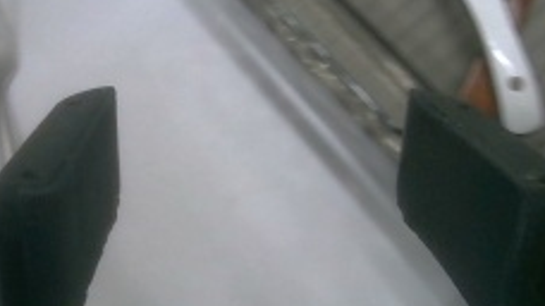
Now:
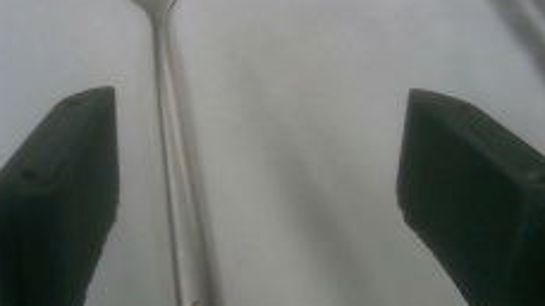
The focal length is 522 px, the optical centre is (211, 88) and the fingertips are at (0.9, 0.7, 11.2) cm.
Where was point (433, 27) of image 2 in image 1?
[187, 70]
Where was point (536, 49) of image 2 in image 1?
[256, 75]
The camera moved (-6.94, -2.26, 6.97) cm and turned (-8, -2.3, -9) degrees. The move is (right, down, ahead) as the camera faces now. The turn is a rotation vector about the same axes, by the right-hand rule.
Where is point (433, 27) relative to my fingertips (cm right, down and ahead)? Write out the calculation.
Match in image 1: (187, 70)
Lens distortion: small
Without the rotation = (187, 70) rotated by (8, 2.3, 9) degrees = (217, -5)
Parallax in x = 217 - 433 = -216 px
Pixels from centre = 217 - 211 = 6 px
Depth = (focal length * move right - pixels from centre * move ahead) / parallax = (522 * (-6.94) - 6 * 6.97) / (-216) = (-3622.68 - 41.82) / (-216) = -3664.5 / (-216) = 17.0 cm
Right of the camera = (x - centre x) * depth / focal length = (433 - 211) * 17.0 / 522 = 7.2 cm
Down from the camera = (y - centre y) * depth / focal length = (27 - 88) * 17.0 / 522 = -2.0 cm
From the fingertips = (right, down, depth) - fingertips = (7.2, -2.0, 17.0) - (0.9, 0.7, 11.2) = (6.3, -2.7, 5.8) cm
Between the fingers? no
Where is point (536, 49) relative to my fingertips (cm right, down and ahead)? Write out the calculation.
Match in image 1: (256, 75)
Lens distortion: small
Without the rotation = (256, 75) rotated by (8, 2.3, 9) degrees = (285, 10)
Parallax in x = 285 - 536 = -251 px
Pixels from centre = 285 - 211 = 74 px
Depth = (focal length * move right - pixels from centre * move ahead) / parallax = (522 * (-6.94) - 74 * 6.97) / (-251) = (-3622.68 - 515.78) / (-251) = -4138.46 / (-251) = 16.5 cm
Right of the camera = (x - centre x) * depth / focal length = (536 - 211) * 16.5 / 522 = 10.3 cm
Down from the camera = (y - centre y) * depth / focal length = (49 - 88) * 16.5 / 522 = -1.2 cm
From the fingertips = (right, down, depth) - fingertips = (10.3, -1.2, 16.5) - (0.9, 0.7, 11.2) = (9.4, -1.9, 5.3) cm
Between the fingers? no
